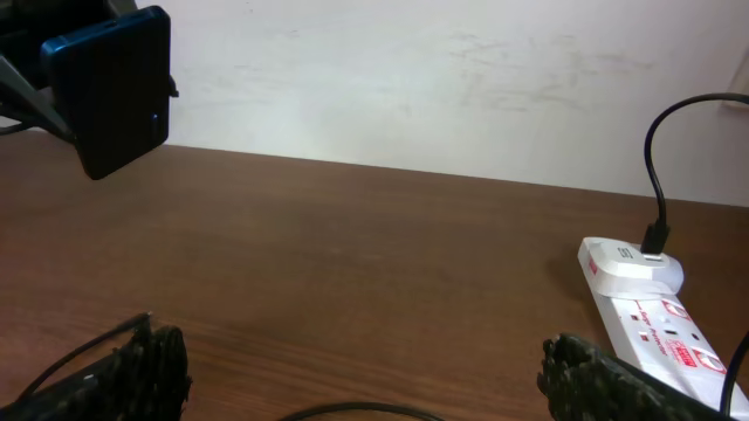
the phone in-plane TCP correction: Left by 160 mm; up by 58 mm
forward reach from the gripper tips to the phone: 168 mm
